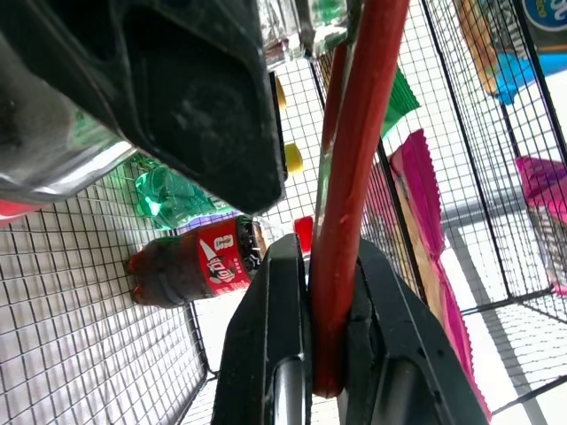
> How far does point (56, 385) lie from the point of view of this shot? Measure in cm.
17.6
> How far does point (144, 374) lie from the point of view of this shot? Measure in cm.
25.7
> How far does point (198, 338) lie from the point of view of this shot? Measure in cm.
37.7
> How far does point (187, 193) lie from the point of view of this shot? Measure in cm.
31.4
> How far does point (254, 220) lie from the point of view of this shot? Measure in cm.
27.3
